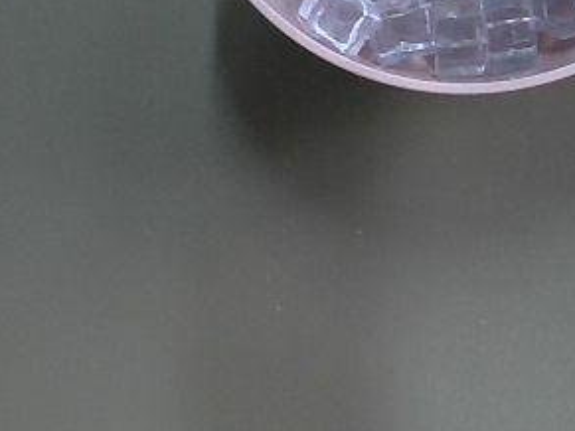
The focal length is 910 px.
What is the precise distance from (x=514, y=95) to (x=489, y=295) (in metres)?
0.088

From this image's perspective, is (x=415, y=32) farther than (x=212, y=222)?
No

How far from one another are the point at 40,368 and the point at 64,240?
0.059 m

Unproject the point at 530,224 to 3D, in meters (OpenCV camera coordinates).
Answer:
(0.105, 0.004, 0.388)

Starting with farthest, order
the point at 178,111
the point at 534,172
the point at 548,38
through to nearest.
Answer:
the point at 178,111 > the point at 534,172 > the point at 548,38

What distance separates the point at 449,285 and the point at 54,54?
207 millimetres

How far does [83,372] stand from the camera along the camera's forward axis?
0.418 meters

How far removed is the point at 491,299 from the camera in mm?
390

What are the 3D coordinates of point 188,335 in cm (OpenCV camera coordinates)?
(-4.4, 5.3, 41.1)

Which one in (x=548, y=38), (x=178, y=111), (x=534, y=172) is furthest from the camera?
(x=178, y=111)

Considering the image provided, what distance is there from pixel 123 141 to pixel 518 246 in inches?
7.17

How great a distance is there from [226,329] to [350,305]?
56 mm

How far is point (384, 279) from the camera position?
0.398 meters

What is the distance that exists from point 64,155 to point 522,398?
231mm

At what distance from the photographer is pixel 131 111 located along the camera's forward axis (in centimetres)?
42.0

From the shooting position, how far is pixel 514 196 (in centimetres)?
39.0

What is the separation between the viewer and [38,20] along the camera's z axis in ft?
1.406

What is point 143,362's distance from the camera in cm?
41.4

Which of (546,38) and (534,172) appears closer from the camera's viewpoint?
(546,38)

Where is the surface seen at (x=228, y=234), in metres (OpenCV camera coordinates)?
(-0.026, 0.008, 0.410)

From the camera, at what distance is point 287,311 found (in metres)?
0.404

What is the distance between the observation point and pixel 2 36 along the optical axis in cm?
43.1

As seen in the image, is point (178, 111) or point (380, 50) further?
point (178, 111)
